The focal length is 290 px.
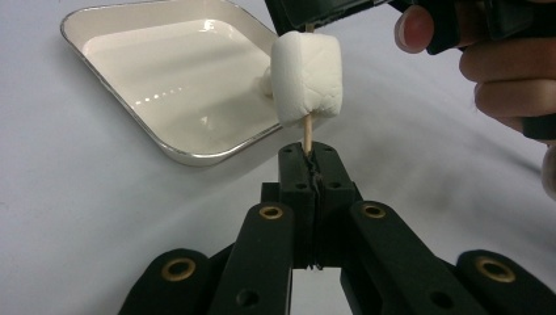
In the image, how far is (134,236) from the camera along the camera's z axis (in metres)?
0.135

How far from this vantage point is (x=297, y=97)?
9.6 cm

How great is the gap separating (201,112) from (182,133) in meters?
0.023

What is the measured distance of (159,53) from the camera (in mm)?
218

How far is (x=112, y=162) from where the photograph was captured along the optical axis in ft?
0.506

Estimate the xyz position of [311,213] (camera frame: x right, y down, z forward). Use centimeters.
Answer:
(0.9, 1.5, 7.8)

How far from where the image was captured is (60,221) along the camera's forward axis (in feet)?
0.424

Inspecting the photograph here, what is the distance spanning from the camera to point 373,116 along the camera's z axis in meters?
0.259

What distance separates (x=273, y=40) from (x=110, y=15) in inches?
5.01

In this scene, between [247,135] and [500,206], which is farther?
[500,206]

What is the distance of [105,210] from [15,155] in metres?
0.054

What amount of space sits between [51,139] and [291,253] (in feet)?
0.518

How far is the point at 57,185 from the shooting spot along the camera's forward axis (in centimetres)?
13.8

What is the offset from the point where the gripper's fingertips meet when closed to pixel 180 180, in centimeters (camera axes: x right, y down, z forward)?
(-6.5, 0.5, 4.7)

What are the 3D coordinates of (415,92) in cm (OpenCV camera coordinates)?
(15.0, -7.2, 31.1)

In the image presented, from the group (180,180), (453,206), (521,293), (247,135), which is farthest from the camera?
(453,206)

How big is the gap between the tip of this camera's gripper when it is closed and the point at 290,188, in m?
0.035

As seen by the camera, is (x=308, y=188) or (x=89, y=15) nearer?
(x=308, y=188)

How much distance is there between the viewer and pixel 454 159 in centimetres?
25.8

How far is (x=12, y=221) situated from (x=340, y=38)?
0.330 m

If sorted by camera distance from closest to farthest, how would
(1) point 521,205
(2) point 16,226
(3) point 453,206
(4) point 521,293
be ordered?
(4) point 521,293
(2) point 16,226
(3) point 453,206
(1) point 521,205

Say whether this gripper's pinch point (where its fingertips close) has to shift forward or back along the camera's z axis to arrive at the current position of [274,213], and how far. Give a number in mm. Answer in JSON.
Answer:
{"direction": "back", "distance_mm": 39}

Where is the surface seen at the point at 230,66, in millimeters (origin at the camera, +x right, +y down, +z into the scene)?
(-40, -76, 235)

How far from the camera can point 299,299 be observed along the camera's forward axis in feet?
0.463

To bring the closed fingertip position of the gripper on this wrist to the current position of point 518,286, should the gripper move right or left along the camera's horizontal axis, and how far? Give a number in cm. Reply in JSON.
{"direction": "right", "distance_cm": 3.4}

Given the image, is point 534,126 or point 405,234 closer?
point 405,234

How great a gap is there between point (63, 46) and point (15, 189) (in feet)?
0.375
